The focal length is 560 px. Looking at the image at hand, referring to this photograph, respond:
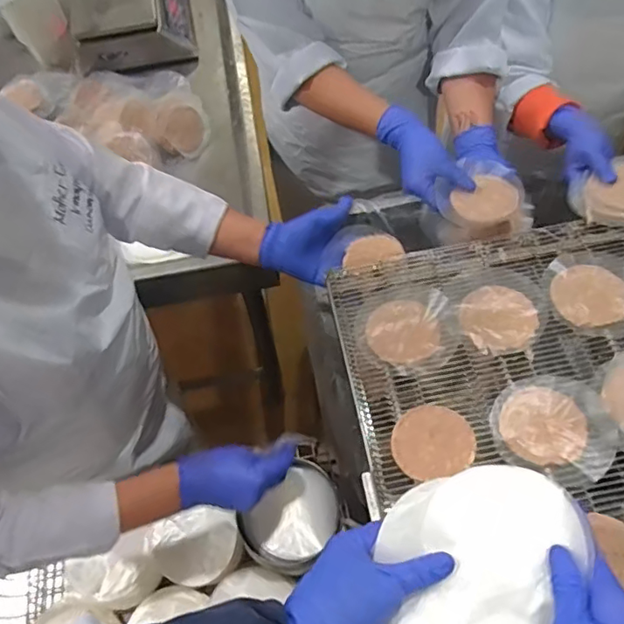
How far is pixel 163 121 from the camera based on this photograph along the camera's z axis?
3.708 ft

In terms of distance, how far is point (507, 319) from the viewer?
0.662 m

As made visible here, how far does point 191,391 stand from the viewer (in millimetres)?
1628

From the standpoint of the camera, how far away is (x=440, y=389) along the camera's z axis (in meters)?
0.631

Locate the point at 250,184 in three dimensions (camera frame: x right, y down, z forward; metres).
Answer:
(-0.119, -0.245, 1.079)

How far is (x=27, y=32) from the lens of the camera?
4.244 ft

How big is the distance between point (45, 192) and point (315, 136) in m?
0.630

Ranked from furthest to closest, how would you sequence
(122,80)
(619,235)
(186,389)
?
1. (186,389)
2. (122,80)
3. (619,235)

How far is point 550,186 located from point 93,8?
1060mm

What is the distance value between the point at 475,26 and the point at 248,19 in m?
0.342

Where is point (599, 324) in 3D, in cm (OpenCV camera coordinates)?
(33.6, 1.5, 65.2)

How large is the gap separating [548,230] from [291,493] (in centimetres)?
50.9

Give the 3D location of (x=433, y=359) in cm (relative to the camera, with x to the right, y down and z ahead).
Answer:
(13.9, 5.5, 64.3)

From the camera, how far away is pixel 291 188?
1.317 m

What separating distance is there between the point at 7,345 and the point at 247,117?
32.64 inches

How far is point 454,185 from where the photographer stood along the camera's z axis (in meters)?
0.771

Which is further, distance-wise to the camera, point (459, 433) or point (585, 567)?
point (459, 433)

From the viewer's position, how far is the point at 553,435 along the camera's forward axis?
588mm

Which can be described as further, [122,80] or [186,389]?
[186,389]

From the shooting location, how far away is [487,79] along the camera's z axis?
2.909 ft

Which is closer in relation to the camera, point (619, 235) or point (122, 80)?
point (619, 235)

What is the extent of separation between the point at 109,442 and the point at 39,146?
39.6 centimetres

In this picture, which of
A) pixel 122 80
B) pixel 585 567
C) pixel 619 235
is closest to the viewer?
pixel 585 567
